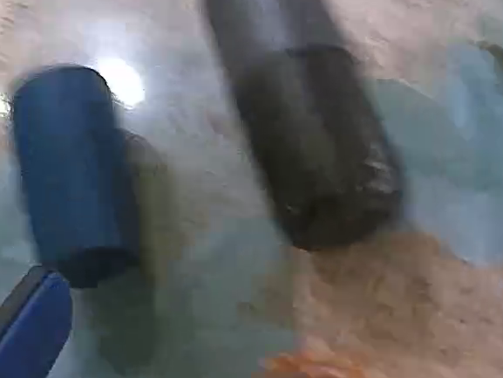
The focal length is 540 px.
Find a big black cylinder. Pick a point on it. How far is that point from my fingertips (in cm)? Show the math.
Where the fingertips would meet: pixel (302, 262), depth ~ 12.9 cm
Big black cylinder: pixel (324, 155), depth ~ 24.5 cm
Ahead = object depth - fingertip depth = 24.5 - 12.9 = 11.6 cm
Right of the fingertips ~ 1.1 cm
Down from the fingertips ~ -1.8 cm
Straight-line distance = sqrt(ahead**2 + right**2 + down**2) = sqrt(11.6**2 + 1.1**2 + (-1.8)**2) = 11.8 cm
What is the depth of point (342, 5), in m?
0.389
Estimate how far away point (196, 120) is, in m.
0.351
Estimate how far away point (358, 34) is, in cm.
36.9
